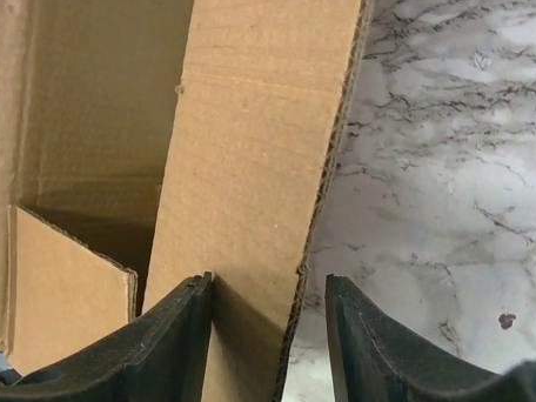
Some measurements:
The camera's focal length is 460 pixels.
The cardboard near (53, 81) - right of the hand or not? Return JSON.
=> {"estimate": false}
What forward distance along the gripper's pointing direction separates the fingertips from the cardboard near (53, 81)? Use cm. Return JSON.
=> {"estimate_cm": 15}
